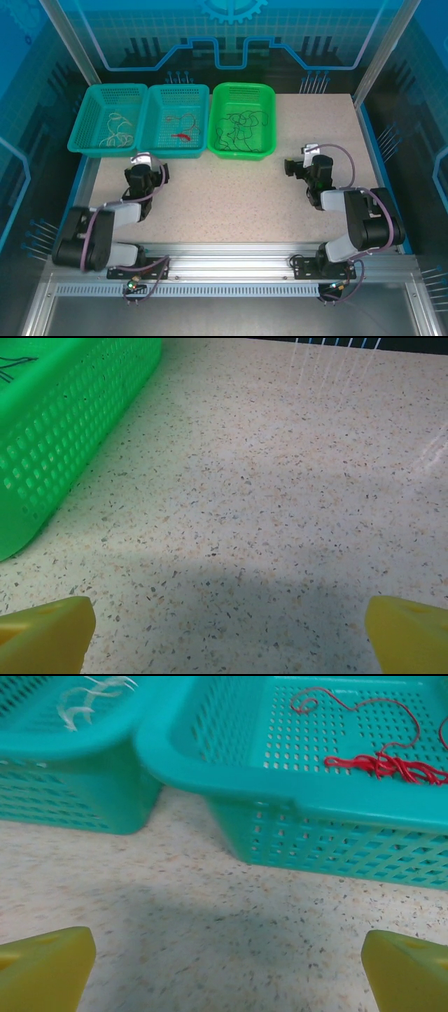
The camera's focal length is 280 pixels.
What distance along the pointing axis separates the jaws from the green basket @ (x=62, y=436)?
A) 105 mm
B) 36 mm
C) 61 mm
A)
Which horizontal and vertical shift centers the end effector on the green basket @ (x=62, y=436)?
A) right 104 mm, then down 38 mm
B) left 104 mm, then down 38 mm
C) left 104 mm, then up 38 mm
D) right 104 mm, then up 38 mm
C)
